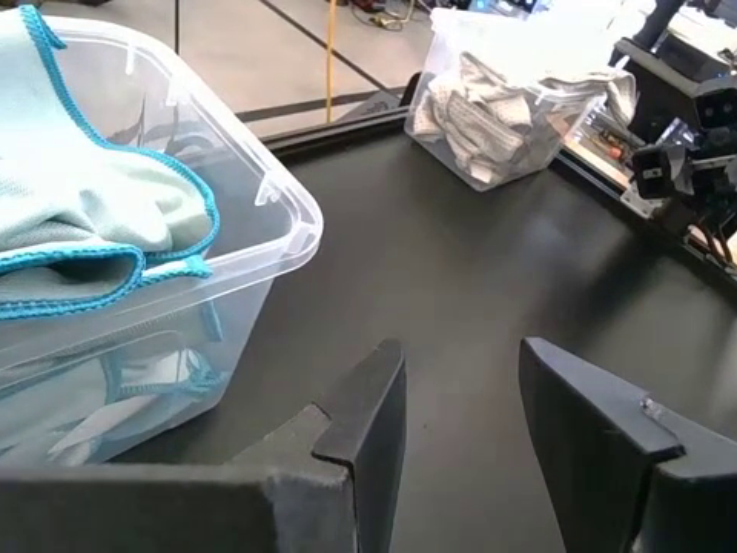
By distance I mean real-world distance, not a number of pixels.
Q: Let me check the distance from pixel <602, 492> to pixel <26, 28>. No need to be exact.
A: 11 inches
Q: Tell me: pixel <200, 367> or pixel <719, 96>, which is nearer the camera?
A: Pixel <200, 367>
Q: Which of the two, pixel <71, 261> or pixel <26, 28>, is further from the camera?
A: Pixel <26, 28>
